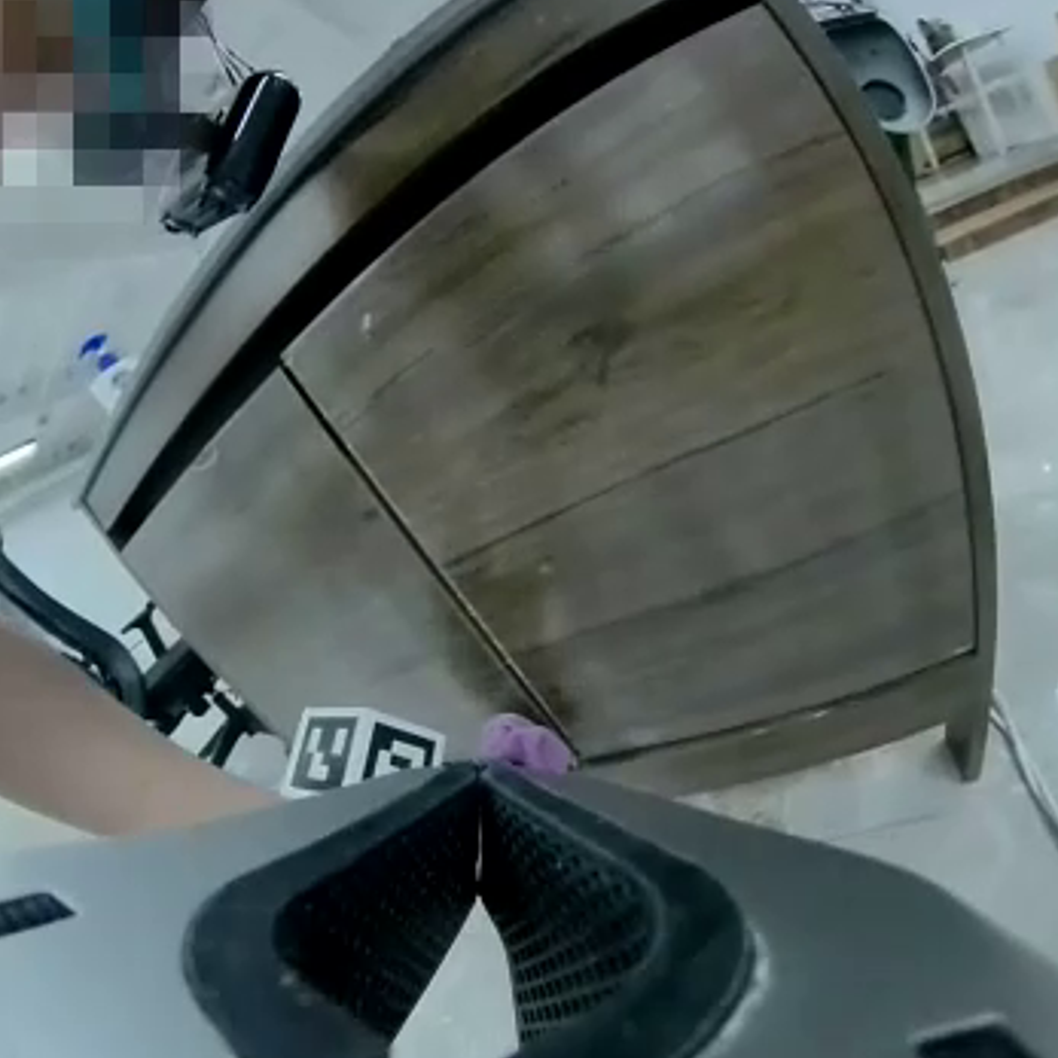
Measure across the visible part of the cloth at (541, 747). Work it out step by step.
Real span: about 8.5 cm
Edge pixels: (482, 732), (574, 756)
Span in the image = sqrt((574 - 482)^2 + (756 - 732)^2) = 95 px
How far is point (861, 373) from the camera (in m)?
0.20
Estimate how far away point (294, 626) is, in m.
0.44
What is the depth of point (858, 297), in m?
0.18
